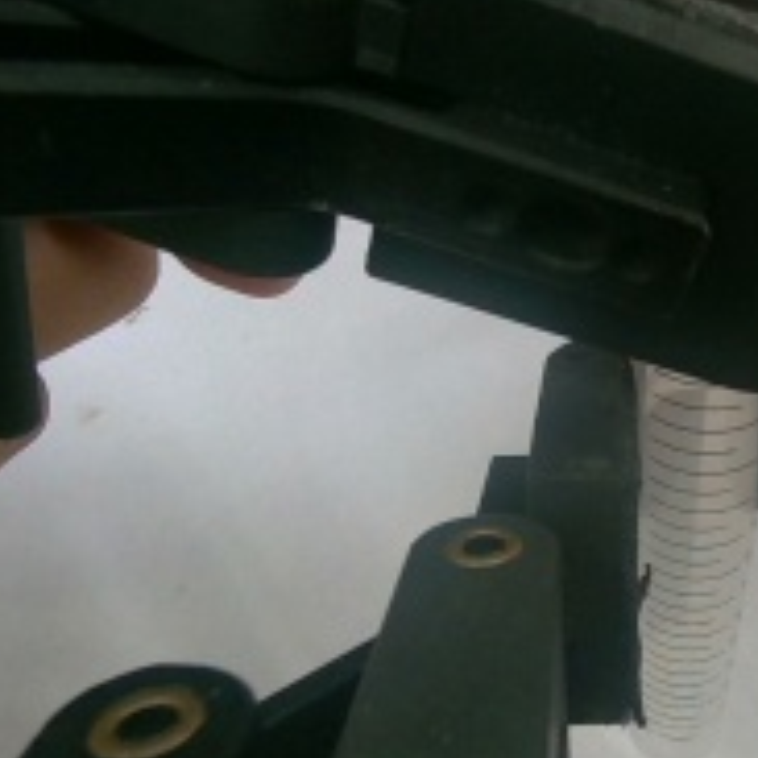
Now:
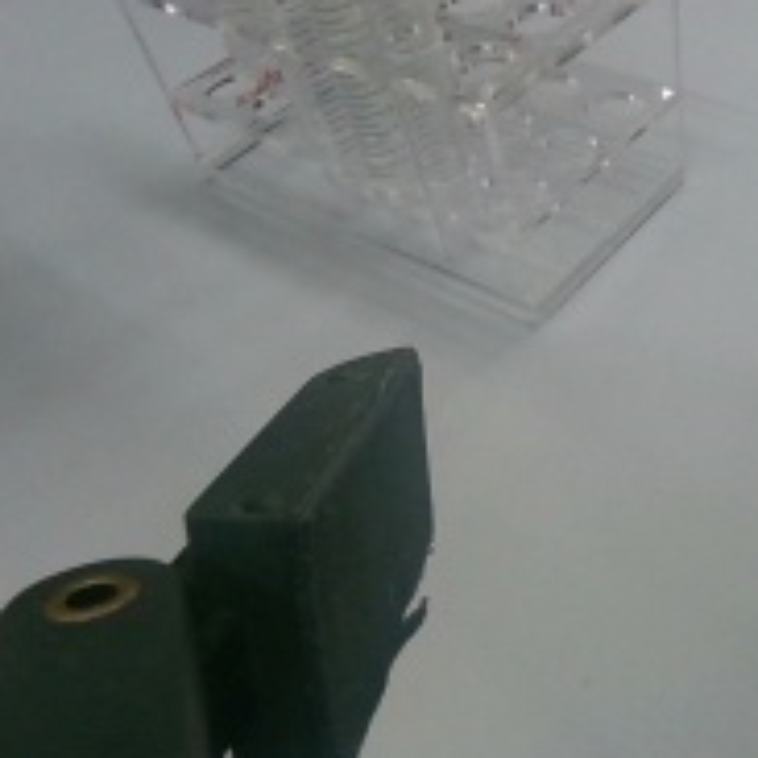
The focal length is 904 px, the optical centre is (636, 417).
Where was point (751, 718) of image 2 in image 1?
out of view
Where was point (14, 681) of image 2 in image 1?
on the gripper
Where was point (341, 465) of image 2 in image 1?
on the gripper
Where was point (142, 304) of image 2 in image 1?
hidden
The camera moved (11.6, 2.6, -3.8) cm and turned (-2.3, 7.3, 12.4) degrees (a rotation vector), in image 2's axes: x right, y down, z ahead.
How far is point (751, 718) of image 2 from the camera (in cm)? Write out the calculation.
In image 1: out of view, so can't triangulate
Depth by eye ≈ 18.5 cm
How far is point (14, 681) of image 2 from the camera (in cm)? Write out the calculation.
In image 1: it moves with the camera, so can't triangulate
Depth by eye ≈ 6.0 cm
